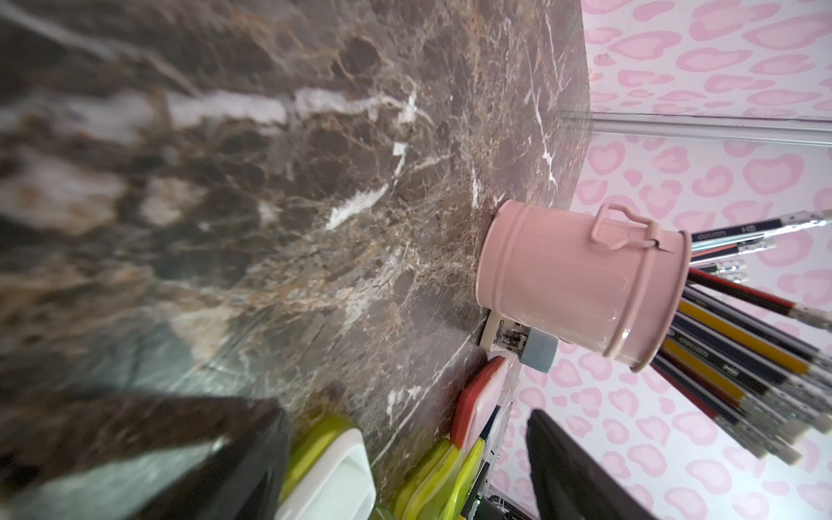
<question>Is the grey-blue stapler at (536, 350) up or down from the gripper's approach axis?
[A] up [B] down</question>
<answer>[B]</answer>
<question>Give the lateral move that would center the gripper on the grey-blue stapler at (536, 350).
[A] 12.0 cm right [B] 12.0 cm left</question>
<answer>[A]</answer>
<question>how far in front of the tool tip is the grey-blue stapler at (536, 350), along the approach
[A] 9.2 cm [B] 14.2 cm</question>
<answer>[B]</answer>
